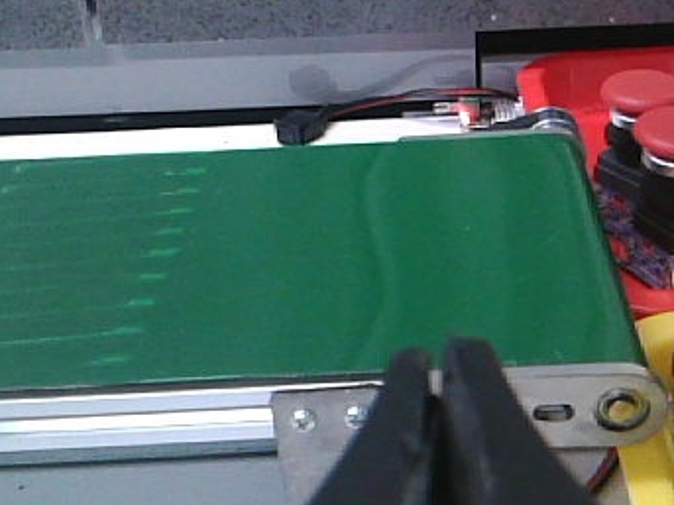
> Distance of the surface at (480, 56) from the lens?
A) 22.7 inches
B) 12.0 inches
A) 22.7 inches
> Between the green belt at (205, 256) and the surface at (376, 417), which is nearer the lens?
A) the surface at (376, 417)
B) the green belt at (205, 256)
A) the surface at (376, 417)
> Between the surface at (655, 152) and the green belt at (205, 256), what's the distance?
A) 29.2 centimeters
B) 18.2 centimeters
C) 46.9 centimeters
B) 18.2 centimeters
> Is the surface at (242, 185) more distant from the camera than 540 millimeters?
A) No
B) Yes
A) No
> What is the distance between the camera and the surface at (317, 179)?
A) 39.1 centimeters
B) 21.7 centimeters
A) 39.1 centimeters
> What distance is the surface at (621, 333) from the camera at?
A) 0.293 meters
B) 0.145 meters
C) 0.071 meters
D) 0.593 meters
A) 0.293 meters
